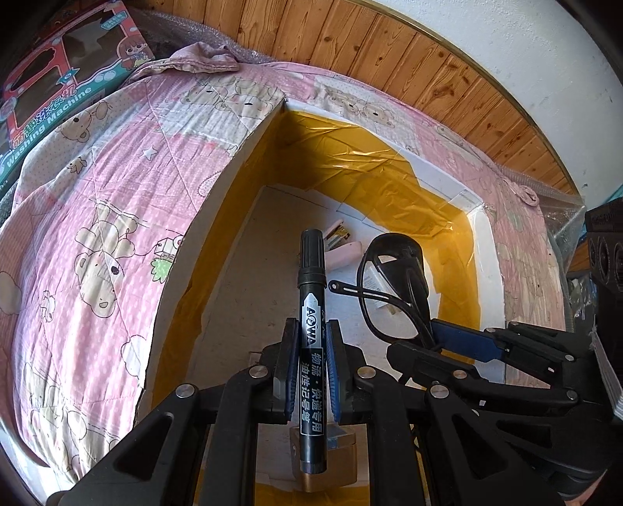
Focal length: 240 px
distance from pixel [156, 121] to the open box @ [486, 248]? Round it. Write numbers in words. forty-six centimetres
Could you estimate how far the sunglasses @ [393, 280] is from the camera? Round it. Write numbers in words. thirteen centimetres
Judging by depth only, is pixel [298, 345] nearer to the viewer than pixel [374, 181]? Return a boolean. true
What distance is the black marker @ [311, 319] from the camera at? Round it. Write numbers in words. twelve centimetres
